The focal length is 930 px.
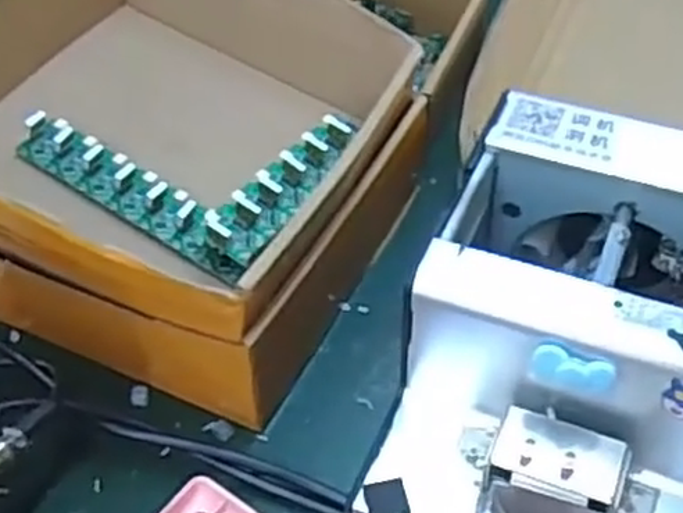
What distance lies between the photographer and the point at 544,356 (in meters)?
0.321

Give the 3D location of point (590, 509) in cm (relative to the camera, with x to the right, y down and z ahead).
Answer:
(8.6, 8.7, 31.7)

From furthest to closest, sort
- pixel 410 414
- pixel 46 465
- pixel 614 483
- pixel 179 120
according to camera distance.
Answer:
pixel 179 120 > pixel 46 465 > pixel 410 414 > pixel 614 483

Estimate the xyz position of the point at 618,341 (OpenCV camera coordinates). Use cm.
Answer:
(9.4, 2.9, 31.4)

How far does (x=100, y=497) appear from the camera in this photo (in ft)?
1.390

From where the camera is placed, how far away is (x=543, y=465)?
0.326 meters

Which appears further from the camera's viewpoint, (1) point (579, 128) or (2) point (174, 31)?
(2) point (174, 31)

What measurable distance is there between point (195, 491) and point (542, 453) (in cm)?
16.8

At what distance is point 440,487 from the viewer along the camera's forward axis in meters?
0.345

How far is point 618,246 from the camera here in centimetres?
35.6

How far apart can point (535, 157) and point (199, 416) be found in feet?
0.682

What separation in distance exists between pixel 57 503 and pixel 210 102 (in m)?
0.247

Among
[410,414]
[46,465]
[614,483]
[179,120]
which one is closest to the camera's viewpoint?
[614,483]

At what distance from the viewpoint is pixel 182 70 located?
55.5 centimetres

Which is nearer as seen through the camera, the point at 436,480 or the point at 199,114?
the point at 436,480

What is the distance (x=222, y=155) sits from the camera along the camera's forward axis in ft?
1.736

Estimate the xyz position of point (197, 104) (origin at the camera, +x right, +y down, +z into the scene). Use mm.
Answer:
(-84, -88, 545)

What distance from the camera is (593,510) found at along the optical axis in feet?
1.041

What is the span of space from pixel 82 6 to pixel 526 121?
288mm

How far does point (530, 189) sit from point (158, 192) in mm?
189

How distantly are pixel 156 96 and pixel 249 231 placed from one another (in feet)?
0.424

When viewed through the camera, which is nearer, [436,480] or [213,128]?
[436,480]

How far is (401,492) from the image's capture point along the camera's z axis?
0.343 m
